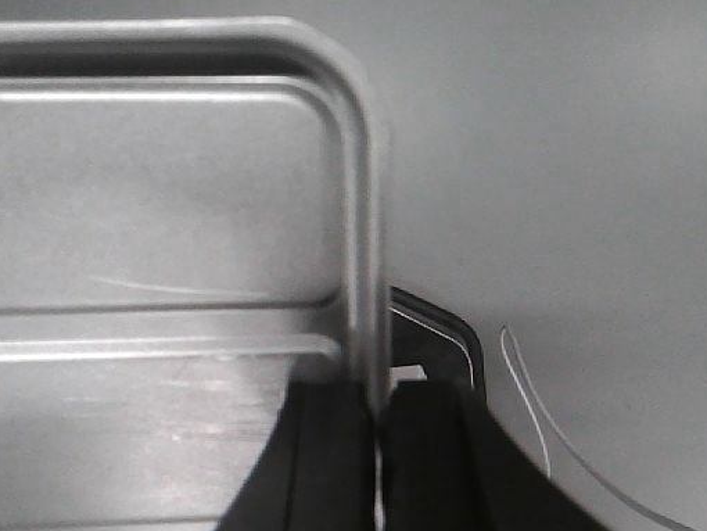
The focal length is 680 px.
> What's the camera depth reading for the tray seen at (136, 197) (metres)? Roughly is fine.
0.12 m
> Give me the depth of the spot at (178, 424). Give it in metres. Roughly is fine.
0.14 m
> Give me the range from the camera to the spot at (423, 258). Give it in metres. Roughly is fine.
1.02 m
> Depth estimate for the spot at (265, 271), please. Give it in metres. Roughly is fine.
0.13 m
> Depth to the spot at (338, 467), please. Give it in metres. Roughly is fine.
0.09 m
